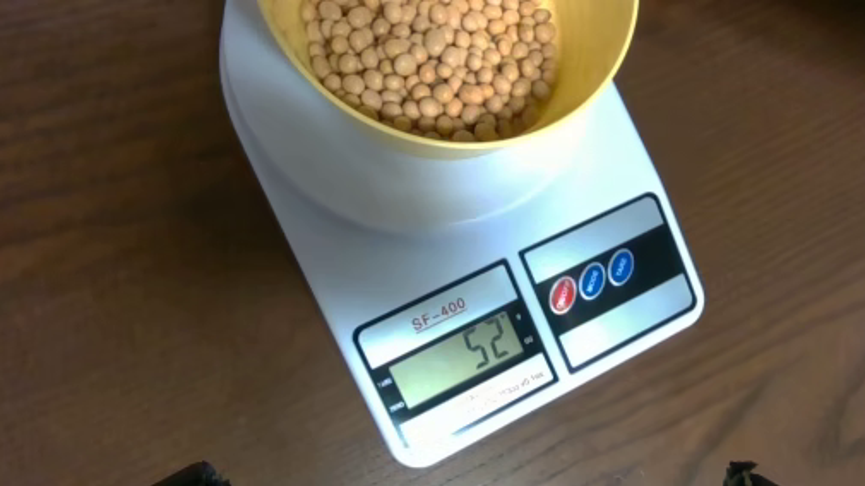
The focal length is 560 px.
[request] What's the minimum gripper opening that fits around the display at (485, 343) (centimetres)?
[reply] 1.8 centimetres
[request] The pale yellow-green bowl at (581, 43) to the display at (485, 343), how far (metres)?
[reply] 0.118 metres
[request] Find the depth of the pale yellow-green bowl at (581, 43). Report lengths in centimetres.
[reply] 20.1 centimetres
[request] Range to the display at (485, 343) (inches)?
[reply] 8.9 inches
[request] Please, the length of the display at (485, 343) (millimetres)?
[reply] 51 millimetres
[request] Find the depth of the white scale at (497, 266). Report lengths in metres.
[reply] 0.226 metres
